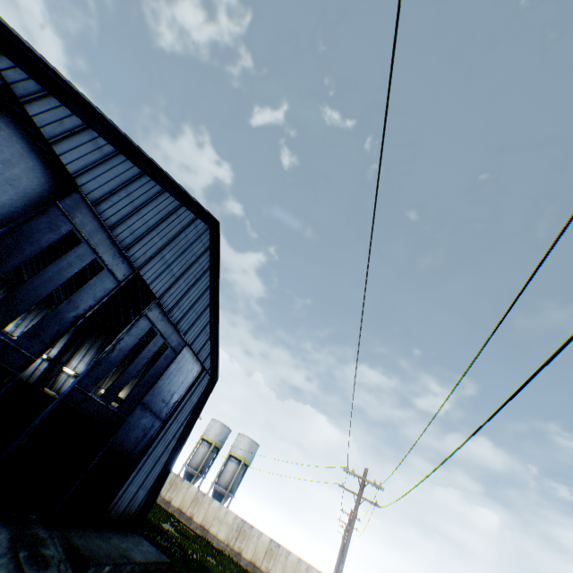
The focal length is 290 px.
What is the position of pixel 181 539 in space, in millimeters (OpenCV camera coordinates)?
(-9885, 23767, 26922)

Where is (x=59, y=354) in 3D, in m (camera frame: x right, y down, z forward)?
(-22.52, 6.71, 28.42)

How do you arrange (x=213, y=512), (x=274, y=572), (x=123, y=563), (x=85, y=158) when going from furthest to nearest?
(x=213, y=512) → (x=274, y=572) → (x=123, y=563) → (x=85, y=158)

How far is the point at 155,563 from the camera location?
55.8 feet

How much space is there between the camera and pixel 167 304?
17.4 meters

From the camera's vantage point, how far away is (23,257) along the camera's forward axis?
1036 cm

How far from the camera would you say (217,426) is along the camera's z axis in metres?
48.4

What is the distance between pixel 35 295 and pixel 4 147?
519 cm

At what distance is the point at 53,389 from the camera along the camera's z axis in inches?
1069

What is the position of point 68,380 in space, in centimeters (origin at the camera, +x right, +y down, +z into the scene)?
(-2076, 899, 2728)

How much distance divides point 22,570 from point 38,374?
23611mm

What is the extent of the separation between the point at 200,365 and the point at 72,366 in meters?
15.7

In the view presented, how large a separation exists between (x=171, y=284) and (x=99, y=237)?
5.23 meters

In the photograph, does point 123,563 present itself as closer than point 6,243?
No

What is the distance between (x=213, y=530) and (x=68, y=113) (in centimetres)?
4312

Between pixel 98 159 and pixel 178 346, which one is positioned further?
pixel 178 346

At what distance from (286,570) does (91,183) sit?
4129 cm

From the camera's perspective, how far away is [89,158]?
11.6m

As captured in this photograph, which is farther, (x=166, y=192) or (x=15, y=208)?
(x=166, y=192)

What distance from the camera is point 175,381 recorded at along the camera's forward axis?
19.8 meters

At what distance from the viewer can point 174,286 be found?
690 inches

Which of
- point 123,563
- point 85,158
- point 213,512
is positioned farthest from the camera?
point 213,512

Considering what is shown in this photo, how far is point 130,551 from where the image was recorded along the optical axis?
52.5 feet
